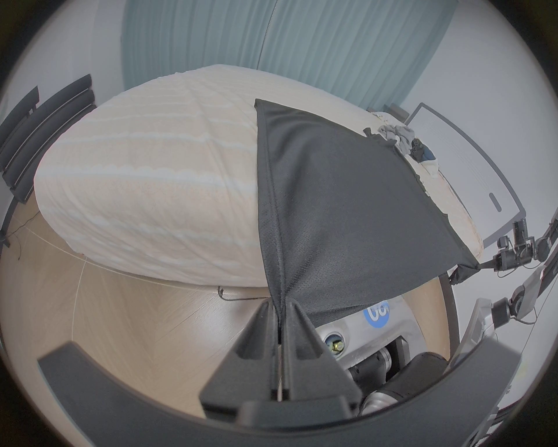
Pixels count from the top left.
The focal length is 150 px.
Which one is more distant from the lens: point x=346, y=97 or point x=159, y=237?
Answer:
Point x=346, y=97 is deeper.
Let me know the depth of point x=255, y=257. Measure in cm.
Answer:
Somewhere near 22.2 cm.
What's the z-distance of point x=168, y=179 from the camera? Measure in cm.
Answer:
Approximately 14.3 cm.
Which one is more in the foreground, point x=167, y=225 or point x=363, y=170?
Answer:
Closer: point x=167, y=225
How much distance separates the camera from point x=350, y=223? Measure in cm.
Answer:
19.9 cm from the camera.
